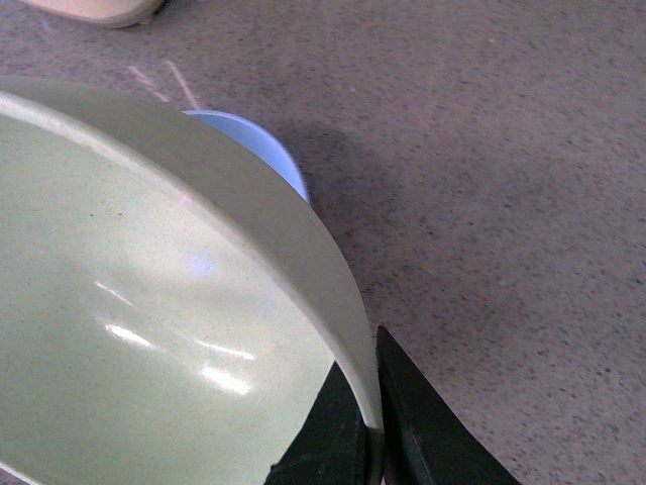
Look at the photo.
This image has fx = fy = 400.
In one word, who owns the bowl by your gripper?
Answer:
Unknown
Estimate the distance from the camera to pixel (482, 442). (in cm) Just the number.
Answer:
22.5
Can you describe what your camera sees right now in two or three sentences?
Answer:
A pale greenish-grey bowl with a glossy, empty-looking interior fills the left side of the view, and a dark gripper is at its rim near the bottom. Part of a light blue rounded object shows behind it, and a pale object is cut off at the top left. Everything is over a speckled grey-brown surface.
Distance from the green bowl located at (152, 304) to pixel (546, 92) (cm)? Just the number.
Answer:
26.9
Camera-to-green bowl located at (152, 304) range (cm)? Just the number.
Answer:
14.5
